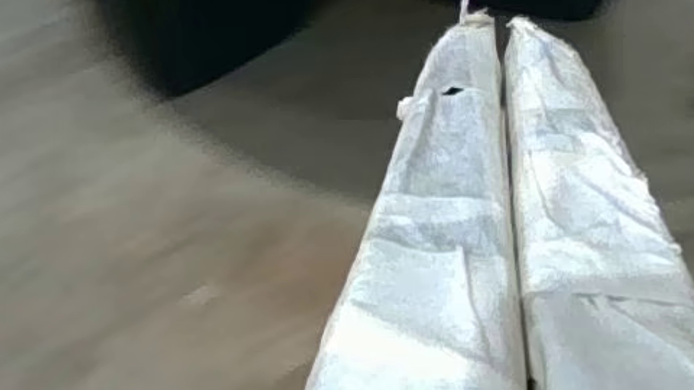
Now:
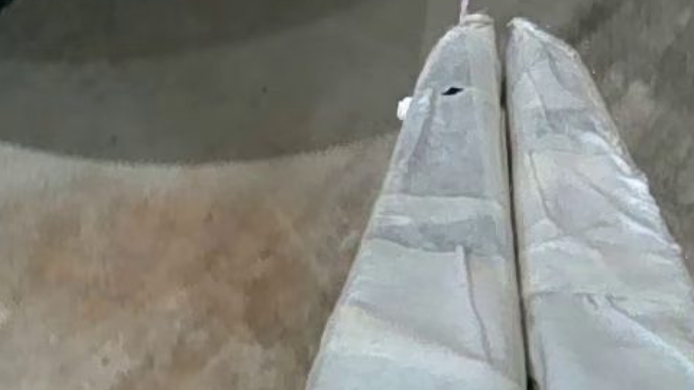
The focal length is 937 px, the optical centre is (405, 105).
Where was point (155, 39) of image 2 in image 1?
[374, 105]
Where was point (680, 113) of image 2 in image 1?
out of view
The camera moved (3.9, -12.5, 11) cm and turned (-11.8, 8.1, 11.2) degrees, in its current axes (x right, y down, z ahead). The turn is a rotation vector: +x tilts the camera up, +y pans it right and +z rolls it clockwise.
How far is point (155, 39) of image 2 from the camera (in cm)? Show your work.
Same point in image 1: (374, 105)
Lens distortion: small
With the camera's turn undone = (374, 105) rotated by (11.8, -8.1, -11.2) degrees = (219, -72)
Disparity in y = -72 - 39 = -111 px
Pixels from centre = -72 - 105 = -177 px
Depth = (focal length * move down - pixels from centre * move ahead) / disparity = (937 * (-12.5) - (-177) * 11) / (-111) = (-11712.5 - (-1947)) / (-111) = -9765.5 / (-111) = 88.0 cm
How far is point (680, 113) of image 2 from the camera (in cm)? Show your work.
Same point in image 1: out of view, so can't triangulate
Estimated depth ~ 84.5 cm
